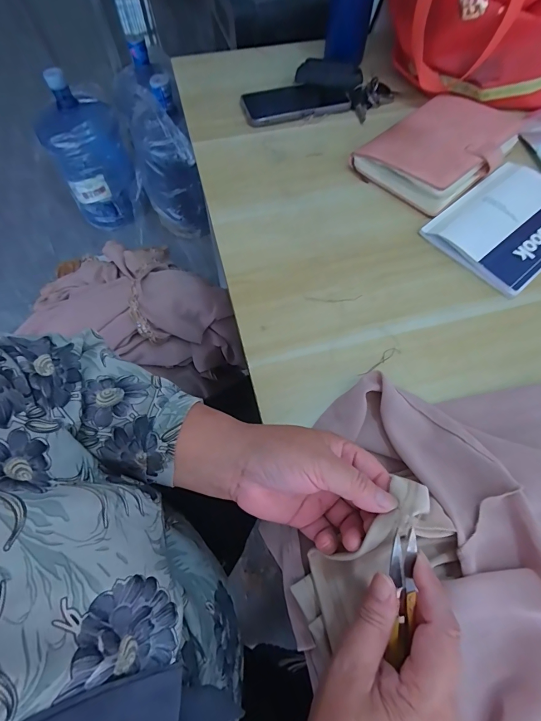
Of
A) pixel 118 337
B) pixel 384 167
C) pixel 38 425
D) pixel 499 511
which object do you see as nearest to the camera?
pixel 38 425

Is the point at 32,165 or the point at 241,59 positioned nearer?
the point at 241,59

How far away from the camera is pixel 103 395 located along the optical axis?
0.940ft

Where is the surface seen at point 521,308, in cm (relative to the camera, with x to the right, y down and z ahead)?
(29.0, -6.0, 41.9)

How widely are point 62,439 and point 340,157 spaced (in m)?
0.51

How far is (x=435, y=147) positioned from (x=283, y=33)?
0.45 metres

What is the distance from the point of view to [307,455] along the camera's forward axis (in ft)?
0.79

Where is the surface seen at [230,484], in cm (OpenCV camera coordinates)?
(-2.9, 8.8, 26.0)

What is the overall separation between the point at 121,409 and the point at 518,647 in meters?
0.34

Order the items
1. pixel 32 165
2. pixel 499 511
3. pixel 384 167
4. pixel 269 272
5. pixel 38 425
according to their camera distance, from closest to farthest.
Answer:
pixel 38 425 → pixel 499 511 → pixel 269 272 → pixel 384 167 → pixel 32 165

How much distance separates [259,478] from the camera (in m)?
0.25

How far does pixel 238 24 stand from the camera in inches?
25.93

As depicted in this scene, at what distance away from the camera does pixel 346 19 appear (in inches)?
23.27

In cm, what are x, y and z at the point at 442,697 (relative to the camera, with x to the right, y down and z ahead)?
(8.8, 17.3, 18.6)

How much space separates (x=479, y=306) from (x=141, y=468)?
396mm

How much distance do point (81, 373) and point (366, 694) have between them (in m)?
0.28

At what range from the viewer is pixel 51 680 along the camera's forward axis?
0.16 m

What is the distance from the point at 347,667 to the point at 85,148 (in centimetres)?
141.0

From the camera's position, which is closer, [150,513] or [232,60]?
[150,513]

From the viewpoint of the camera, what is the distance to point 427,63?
1.802ft

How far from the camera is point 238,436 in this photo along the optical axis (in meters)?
0.26

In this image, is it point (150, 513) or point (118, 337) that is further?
point (118, 337)

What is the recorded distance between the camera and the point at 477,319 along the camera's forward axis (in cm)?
41.3
